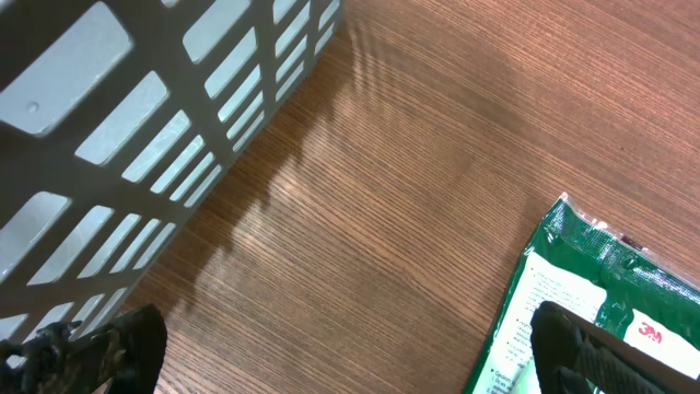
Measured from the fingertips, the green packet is 8.0 in away.
